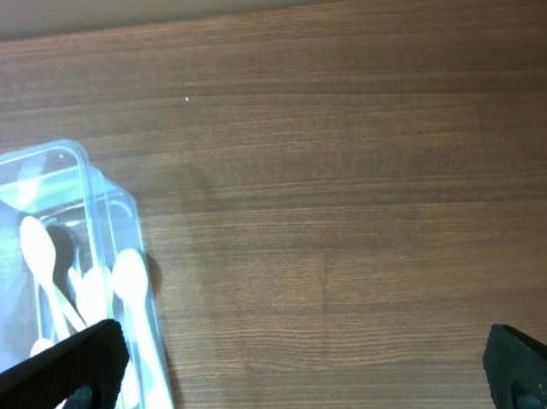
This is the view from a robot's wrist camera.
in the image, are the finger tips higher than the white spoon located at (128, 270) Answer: Nope.
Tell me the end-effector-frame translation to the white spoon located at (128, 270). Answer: It's 16.4 cm left, 12.6 cm down and 21.3 cm forward.
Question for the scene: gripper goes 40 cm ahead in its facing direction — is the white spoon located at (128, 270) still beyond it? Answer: nope
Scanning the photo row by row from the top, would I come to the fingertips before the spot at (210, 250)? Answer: Nope.
